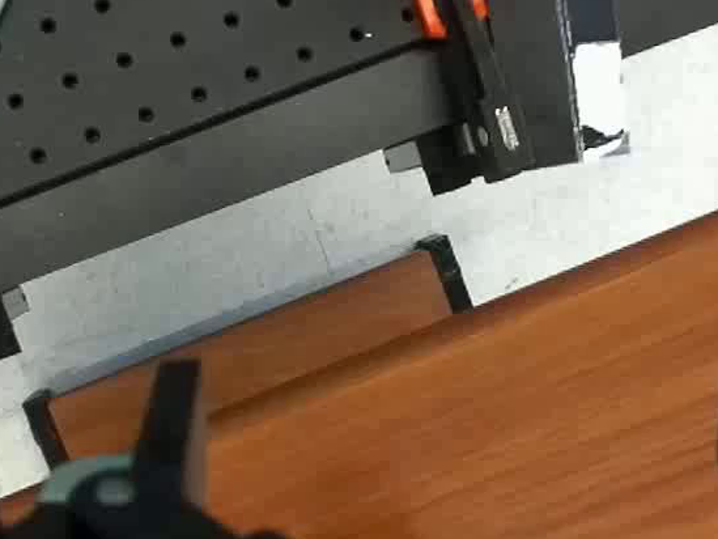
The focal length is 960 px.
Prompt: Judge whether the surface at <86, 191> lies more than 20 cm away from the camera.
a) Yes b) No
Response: a) Yes

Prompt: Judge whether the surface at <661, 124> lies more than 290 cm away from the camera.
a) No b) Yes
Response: a) No

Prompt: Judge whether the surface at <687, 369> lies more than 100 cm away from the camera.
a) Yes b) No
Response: b) No

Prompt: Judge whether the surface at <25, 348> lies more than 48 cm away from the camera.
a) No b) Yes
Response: b) Yes

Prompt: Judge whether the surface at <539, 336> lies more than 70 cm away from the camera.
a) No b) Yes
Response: a) No

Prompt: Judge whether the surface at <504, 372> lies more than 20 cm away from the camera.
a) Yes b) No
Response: a) Yes

